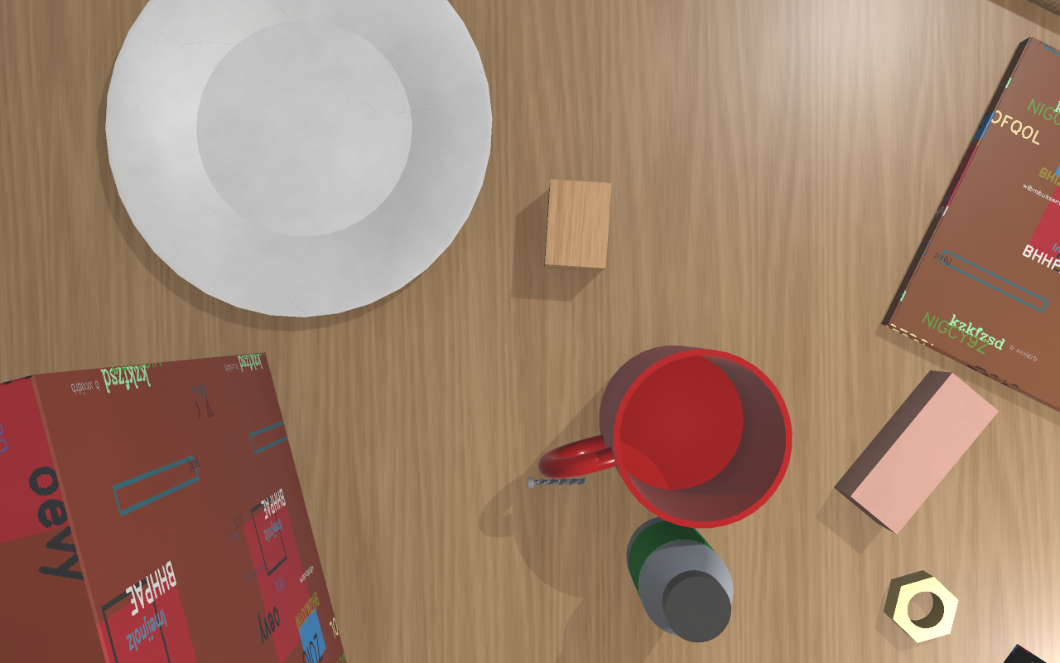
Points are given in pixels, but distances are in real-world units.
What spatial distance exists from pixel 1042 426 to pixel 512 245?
0.313 m

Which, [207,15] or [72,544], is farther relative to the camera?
[207,15]

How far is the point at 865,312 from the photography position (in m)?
0.624

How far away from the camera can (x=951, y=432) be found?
59.2cm

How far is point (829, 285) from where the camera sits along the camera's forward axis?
0.624 m

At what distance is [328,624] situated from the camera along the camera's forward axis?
605mm

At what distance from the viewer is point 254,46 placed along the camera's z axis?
24.39 inches

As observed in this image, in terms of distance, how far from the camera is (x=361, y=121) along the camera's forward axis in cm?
62.0

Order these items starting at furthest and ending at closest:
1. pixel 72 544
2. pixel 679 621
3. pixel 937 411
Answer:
1. pixel 937 411
2. pixel 679 621
3. pixel 72 544

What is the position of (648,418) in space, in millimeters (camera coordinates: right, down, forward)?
(66, 48, 620)

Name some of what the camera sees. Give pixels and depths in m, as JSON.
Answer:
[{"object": "block", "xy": [916, 449], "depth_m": 0.592}]

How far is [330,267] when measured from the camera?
61.3 cm

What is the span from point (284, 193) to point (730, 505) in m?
0.294

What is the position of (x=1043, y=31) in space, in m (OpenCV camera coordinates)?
(0.286, -0.167, 0.624)

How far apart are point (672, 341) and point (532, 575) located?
0.499 feet

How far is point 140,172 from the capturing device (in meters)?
0.609

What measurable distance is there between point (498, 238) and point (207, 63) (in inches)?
7.36

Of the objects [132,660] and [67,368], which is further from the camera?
[67,368]
